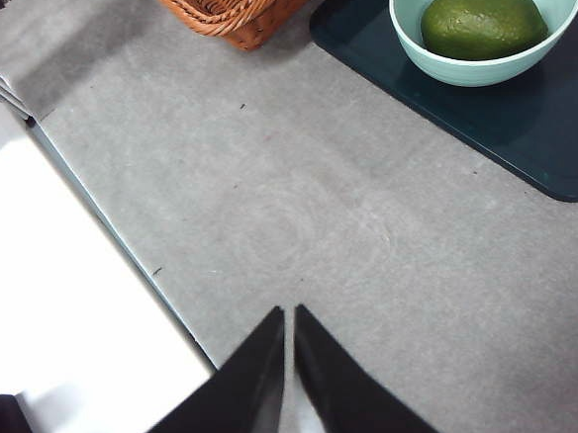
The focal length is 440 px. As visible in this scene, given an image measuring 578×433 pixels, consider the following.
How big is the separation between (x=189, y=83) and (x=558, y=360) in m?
0.360

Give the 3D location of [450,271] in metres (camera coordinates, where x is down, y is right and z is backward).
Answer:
(0.036, 0.107, -0.297)

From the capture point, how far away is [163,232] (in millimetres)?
364

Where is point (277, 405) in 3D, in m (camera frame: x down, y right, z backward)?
(0.044, -0.003, -0.104)

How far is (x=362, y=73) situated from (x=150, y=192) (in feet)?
0.671

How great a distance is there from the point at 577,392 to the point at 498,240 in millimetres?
97

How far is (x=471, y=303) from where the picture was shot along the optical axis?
0.940 feet

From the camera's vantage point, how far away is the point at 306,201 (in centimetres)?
34.1

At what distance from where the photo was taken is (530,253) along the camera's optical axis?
288 millimetres

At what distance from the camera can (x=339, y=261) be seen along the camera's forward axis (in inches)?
12.49

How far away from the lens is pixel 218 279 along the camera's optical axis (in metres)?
0.336

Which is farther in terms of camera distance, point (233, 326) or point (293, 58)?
point (293, 58)

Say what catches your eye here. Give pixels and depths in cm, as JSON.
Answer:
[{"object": "dark tray", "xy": [556, 164], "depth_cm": 29.9}, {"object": "teal bowl", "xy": [428, 61], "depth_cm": 30.0}, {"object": "avocado", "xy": [485, 23], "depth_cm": 29.4}]

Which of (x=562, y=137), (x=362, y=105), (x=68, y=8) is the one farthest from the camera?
(x=68, y=8)

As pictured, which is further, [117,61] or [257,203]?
[117,61]

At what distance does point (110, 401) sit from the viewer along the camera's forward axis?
0.321 metres

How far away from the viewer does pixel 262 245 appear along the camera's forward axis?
0.337 metres

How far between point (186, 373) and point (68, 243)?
0.522ft
